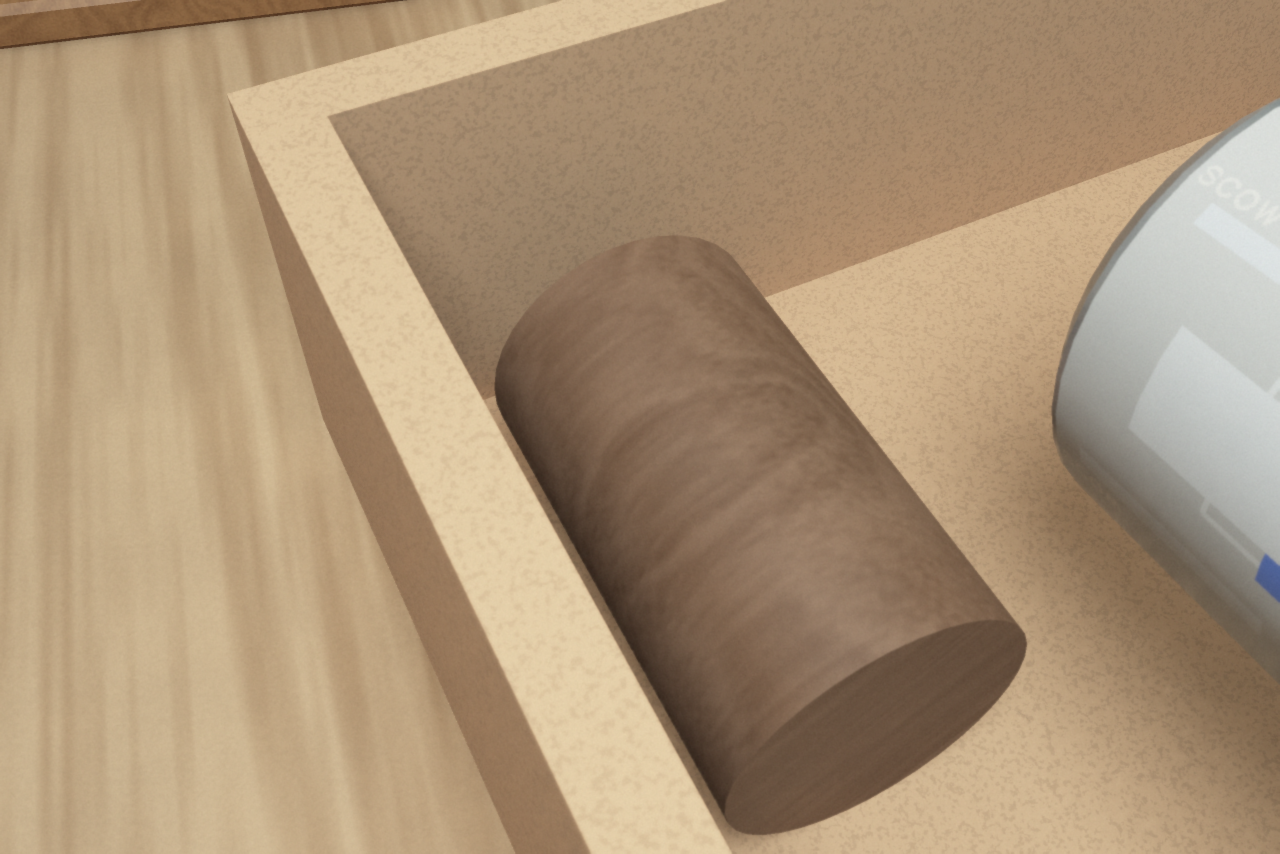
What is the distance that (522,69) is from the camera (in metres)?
0.20

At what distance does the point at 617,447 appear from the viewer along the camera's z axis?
0.19 meters

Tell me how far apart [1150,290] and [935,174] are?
0.402 feet

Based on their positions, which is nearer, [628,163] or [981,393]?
[628,163]

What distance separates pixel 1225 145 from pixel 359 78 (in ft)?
0.39

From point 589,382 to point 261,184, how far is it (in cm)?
5.6

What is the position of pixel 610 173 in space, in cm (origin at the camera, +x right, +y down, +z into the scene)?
(-0.5, -4.3, 22.5)

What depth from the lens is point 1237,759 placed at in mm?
205

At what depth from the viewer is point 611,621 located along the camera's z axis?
22.1 centimetres

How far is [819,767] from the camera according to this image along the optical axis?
0.595 feet

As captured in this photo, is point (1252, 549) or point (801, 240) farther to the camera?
point (801, 240)

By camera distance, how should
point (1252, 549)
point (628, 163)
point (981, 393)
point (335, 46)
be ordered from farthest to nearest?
point (335, 46) → point (981, 393) → point (628, 163) → point (1252, 549)

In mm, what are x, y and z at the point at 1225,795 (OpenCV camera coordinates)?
(89, 56, 202)

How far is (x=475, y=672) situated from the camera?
160 millimetres

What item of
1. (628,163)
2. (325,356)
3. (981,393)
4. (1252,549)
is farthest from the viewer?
(981,393)

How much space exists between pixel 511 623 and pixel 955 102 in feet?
0.52

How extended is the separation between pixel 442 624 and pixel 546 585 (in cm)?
4.1

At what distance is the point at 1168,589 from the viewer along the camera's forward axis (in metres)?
0.23

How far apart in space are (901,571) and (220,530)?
0.13 m

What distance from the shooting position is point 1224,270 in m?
0.14

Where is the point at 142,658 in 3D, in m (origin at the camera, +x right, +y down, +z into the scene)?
(-0.083, 0.039, 0.221)

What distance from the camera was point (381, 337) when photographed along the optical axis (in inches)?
6.45
